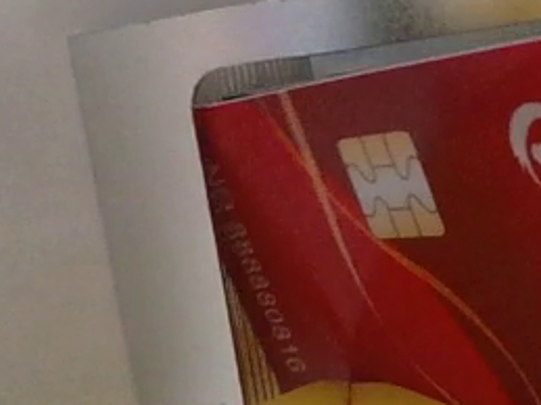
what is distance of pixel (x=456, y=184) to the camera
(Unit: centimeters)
Around 7.3 centimeters.
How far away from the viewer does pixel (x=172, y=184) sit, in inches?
Estimated at 3.7 inches.
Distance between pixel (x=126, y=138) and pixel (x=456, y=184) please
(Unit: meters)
Close to 0.042 meters.
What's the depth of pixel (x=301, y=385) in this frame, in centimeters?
Its depth is about 9.1 centimeters.
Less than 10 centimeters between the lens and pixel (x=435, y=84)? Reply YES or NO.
YES
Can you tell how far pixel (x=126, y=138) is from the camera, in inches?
3.8 inches, roughly.
